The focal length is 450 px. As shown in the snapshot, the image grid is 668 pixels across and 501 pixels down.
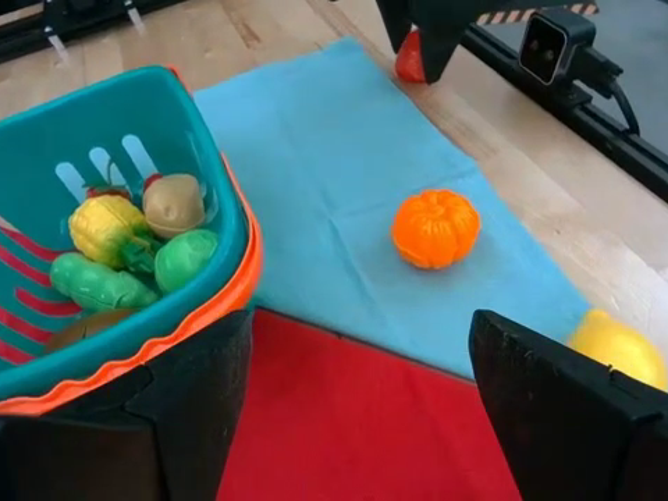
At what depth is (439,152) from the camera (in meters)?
0.36

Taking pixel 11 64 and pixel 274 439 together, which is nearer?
pixel 274 439

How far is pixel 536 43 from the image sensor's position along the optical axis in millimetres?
366

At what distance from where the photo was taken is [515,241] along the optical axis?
0.30 metres

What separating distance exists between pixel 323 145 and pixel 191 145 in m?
0.11

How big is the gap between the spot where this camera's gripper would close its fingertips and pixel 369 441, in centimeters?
14.2

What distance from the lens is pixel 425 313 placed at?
26.9cm

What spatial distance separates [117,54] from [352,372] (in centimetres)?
51.9

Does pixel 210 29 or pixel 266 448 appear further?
pixel 210 29

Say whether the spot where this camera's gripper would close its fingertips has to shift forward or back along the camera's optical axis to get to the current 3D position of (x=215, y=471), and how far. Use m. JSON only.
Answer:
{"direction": "back", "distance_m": 0.029}

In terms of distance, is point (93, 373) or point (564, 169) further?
point (564, 169)

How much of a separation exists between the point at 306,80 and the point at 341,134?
98 millimetres

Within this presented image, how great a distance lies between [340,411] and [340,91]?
0.30 meters

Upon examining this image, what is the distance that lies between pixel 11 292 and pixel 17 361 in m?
0.06

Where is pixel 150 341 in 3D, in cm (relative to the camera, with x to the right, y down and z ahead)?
(-7.9, 3.9, 19.1)

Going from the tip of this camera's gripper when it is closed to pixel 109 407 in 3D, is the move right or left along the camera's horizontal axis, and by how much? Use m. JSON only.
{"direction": "left", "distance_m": 0.037}

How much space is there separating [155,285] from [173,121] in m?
0.12

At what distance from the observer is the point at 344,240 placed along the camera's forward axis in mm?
314

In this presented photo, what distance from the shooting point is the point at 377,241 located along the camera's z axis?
1.017ft

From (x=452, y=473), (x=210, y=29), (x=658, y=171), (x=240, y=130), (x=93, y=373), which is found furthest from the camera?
(x=210, y=29)

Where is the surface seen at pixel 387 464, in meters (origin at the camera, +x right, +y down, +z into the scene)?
(0.026, 0.105, 0.220)

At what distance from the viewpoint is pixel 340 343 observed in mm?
263

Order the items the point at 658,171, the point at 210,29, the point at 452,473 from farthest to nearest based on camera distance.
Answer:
1. the point at 210,29
2. the point at 658,171
3. the point at 452,473

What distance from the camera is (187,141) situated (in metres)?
0.34

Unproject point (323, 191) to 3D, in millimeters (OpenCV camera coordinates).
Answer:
(-8, -45, 348)

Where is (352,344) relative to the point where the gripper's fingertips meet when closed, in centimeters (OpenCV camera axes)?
(0.3, 3.4, 15.2)

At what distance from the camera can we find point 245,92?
1.483ft
